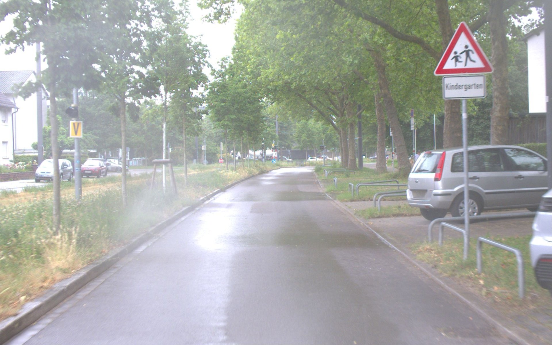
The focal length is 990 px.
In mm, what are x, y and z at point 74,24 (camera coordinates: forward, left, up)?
(14761, 2985, 2147)

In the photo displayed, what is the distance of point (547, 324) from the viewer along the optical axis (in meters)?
9.03

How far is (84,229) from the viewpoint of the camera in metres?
14.5

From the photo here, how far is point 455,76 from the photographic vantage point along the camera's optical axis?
13900 mm

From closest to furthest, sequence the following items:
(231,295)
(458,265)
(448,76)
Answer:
(231,295)
(458,265)
(448,76)

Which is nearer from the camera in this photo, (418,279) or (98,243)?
(418,279)

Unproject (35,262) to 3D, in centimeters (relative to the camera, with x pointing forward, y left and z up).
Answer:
(1255, 304, -118)

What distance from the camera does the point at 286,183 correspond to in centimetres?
1430

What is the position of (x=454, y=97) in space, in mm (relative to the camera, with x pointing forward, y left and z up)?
(13920, -2550, 1011)

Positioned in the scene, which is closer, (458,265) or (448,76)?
(458,265)

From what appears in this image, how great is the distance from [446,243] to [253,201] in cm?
1570

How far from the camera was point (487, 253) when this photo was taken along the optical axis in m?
11.9

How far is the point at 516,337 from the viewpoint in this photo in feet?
28.4

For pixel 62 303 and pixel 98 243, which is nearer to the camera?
pixel 62 303

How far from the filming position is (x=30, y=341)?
8.04m

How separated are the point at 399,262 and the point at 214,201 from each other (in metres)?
16.5

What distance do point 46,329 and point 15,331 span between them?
0.70 metres

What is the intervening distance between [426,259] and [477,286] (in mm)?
2810

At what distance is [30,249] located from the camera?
41.7 feet

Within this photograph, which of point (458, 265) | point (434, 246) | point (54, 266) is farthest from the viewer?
point (434, 246)

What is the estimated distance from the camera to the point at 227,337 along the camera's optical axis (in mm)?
8405

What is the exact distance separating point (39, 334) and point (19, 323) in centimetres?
24

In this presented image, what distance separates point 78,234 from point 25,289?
4.73 m
